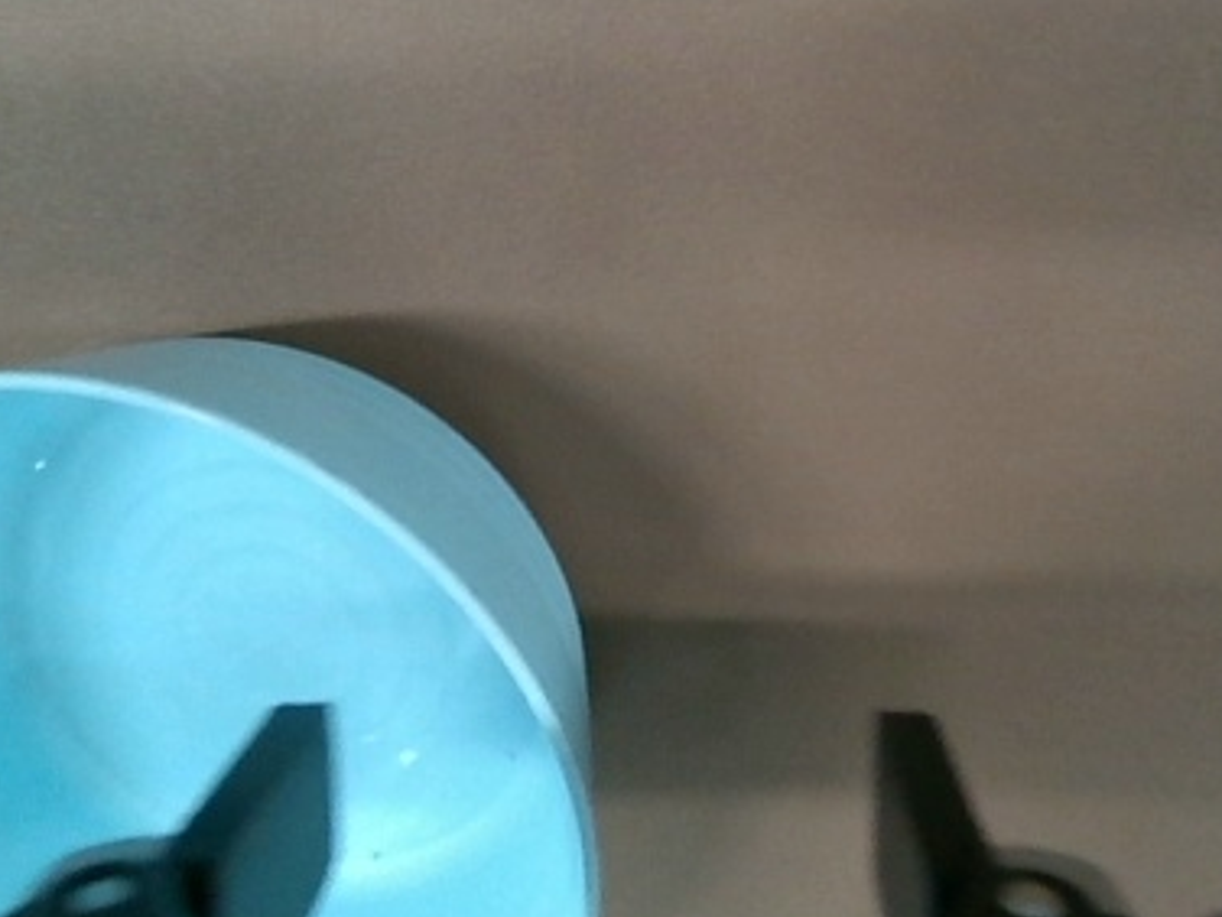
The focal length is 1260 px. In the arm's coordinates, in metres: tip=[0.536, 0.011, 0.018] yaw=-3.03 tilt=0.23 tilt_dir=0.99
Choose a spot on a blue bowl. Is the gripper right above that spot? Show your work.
Blue bowl: pixel (69, 629)
Spot straight below the gripper: (611, 765)
Error right in the image ≈ -0.089 m
Error up in the image ≈ 0.001 m
Image right, in the arm's axes = (cos(yaw), sin(yaw)) = (cos(-3.03), sin(-3.03)) = (-0.994, -0.111)
Image up, in the arm's axes = (-sin(yaw), cos(yaw)) = (0.111, -0.994)
Move = error right * image right + error up * image up = -0.089 * (-0.994, -0.111) + 0.001 * (0.111, -0.994) = (0.089, 0.009) m
Goal = tip + move = (0.536, 0.011) + (0.089, 0.009) = (0.625, 0.020) m
Length of the move = sqrt(0.089^2 + 0.009^2) = 0.089 m
Lined up (within 0.02 m)? 0.089 >= 0.02, so no
